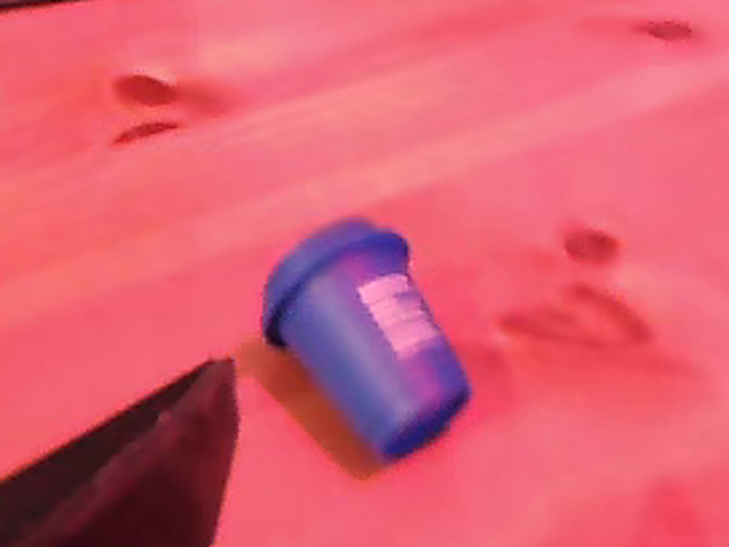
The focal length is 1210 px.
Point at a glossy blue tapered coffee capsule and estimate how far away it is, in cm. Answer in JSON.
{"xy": [344, 304], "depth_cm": 25.0}
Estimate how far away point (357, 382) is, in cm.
24.6
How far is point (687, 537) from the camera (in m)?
0.255
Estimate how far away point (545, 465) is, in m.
0.263
